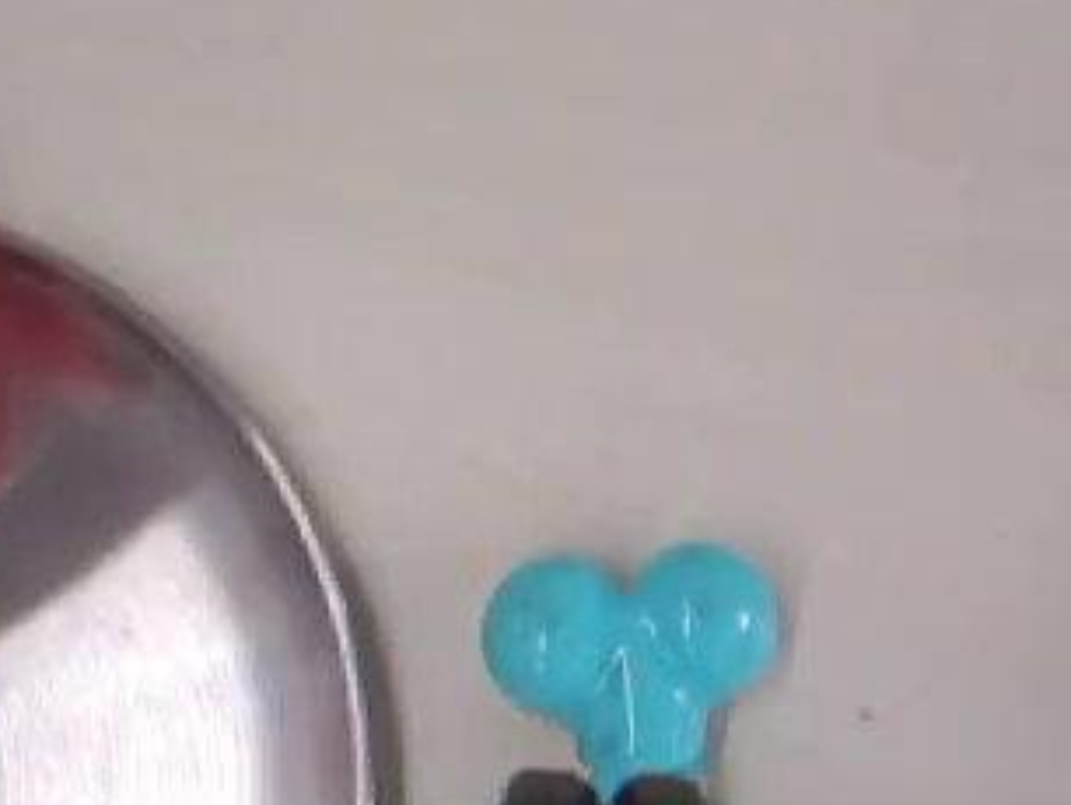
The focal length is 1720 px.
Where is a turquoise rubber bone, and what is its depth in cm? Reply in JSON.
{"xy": [624, 663], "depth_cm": 34.5}
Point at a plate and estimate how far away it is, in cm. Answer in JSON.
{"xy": [19, 659], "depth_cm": 37.0}
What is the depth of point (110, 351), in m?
0.371
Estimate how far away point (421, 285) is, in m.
0.389
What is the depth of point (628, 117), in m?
0.395
